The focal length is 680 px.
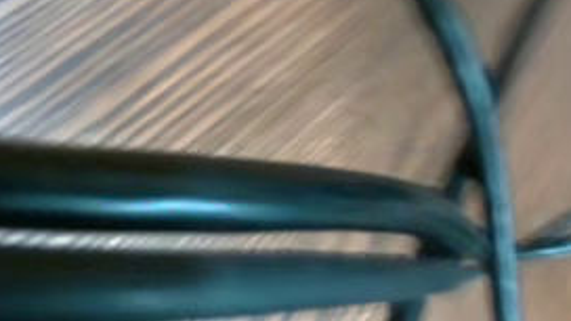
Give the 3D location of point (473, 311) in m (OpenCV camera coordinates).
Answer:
(0.085, 0.068, 0.295)

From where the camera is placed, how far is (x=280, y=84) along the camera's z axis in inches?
8.37

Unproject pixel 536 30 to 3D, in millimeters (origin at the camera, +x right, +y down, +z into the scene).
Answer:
(113, -58, 304)

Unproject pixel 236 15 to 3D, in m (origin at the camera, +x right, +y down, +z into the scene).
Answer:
(-0.013, -0.040, 0.200)

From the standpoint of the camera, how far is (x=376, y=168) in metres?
0.244

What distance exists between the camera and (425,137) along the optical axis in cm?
26.0

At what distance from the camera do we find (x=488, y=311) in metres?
0.303

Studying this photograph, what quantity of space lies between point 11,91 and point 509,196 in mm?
219

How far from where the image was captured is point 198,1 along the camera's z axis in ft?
0.630

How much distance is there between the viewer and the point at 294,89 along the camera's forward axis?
0.711 feet

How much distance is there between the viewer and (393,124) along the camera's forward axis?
24.8cm

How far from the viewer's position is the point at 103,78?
0.580 feet

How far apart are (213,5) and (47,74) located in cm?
5.0

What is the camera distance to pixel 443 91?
0.265 metres

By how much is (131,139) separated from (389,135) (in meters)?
0.100

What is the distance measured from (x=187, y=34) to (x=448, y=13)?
0.114 m

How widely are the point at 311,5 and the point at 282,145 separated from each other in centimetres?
4.4

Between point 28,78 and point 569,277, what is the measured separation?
298 millimetres
